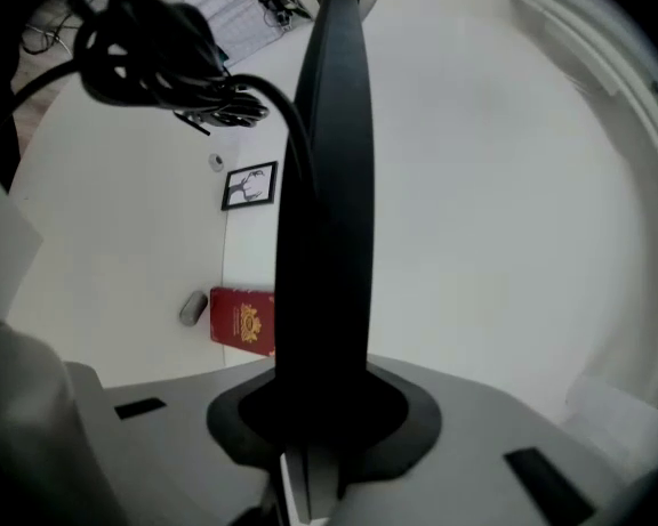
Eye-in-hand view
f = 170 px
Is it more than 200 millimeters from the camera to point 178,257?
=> yes
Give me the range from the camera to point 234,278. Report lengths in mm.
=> 520 millimeters
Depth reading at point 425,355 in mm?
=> 349 millimeters
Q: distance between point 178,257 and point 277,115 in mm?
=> 636 millimeters
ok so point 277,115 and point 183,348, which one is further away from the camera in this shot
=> point 277,115
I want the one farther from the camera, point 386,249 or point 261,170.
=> point 261,170
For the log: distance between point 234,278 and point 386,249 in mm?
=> 469 millimeters
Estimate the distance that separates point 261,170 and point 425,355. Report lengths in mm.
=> 730 millimeters
